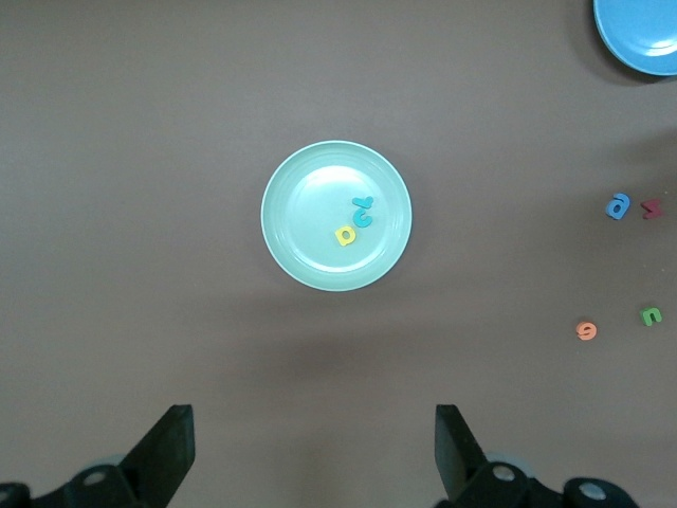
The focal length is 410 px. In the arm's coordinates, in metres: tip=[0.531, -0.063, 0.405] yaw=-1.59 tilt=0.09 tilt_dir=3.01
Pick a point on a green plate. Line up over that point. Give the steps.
Green plate: pixel (313, 187)
Where the gripper would land: (337, 252)
Error right in the picture ≈ -0.029 m
Error up in the picture ≈ 0.088 m
Picture right, in the arm's axes = (cos(yaw), sin(yaw)) = (cos(-1.59), sin(-1.59)) = (-0.019, -1.000)
Picture up, in the arm's axes = (-sin(yaw), cos(yaw)) = (1.000, -0.019)
Move = error right × picture right + error up × picture up = -0.029 × (-0.019, -1.000) + 0.088 × (1.000, -0.019) = (0.089, 0.027) m
New position = tip + move = (0.531, -0.063) + (0.089, 0.027) = (0.620, -0.036) m
Length of the move = √(0.089² + 0.027²) = 0.093 m
Lined up before moving (within 0.02 m)? 0.093 ≥ 0.02, so no
